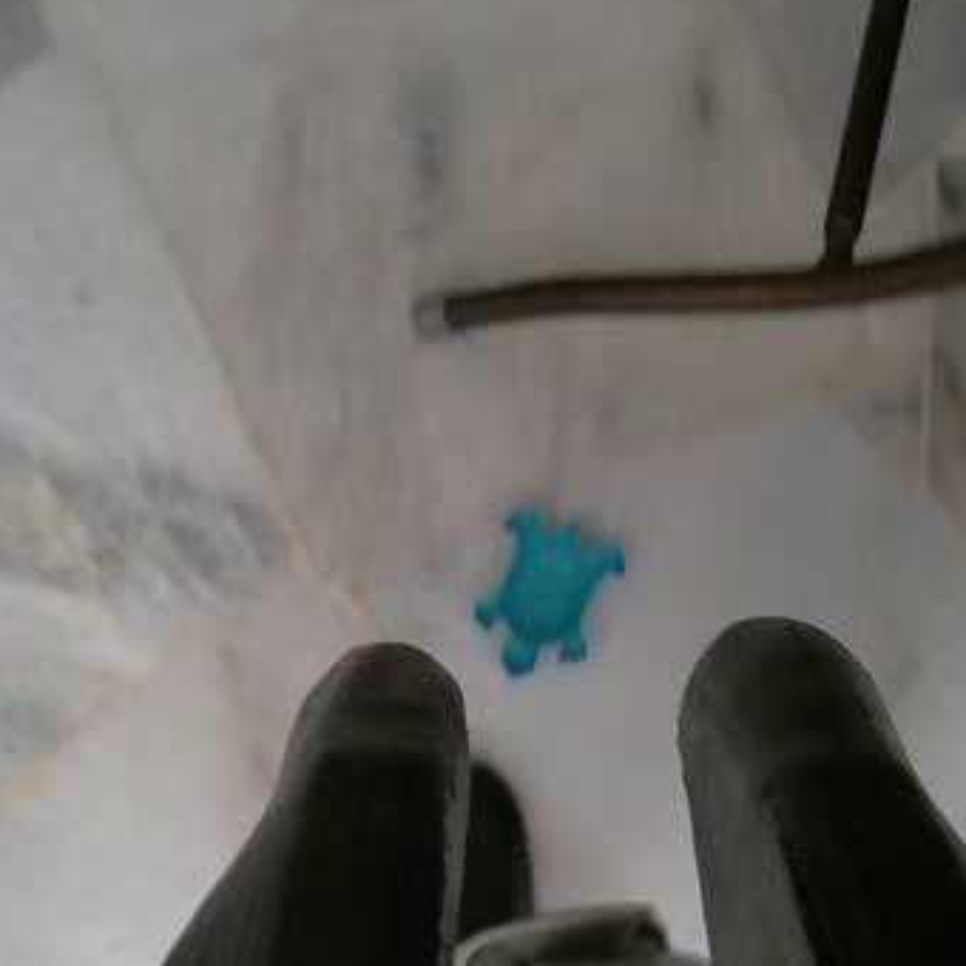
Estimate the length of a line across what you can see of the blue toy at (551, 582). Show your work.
Actual size ≈ 9.4 cm
Opposite edges: (516, 678), (574, 521)
Size in pixels = √((574 − 516)² + (678 − 521)²) = 167 px
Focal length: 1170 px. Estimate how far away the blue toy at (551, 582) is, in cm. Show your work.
Distance = focal length × actual size ÷ size in pixels = 1170 × 9.4 ÷ 167 = 65.9 cm
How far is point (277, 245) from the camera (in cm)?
65.9
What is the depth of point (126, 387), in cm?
65.0
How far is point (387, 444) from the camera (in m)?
0.652
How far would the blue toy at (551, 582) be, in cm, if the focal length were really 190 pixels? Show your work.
Distance = focal length × actual size ÷ size in pixels = 190 × 9.4 ÷ 167 = 10.7 cm
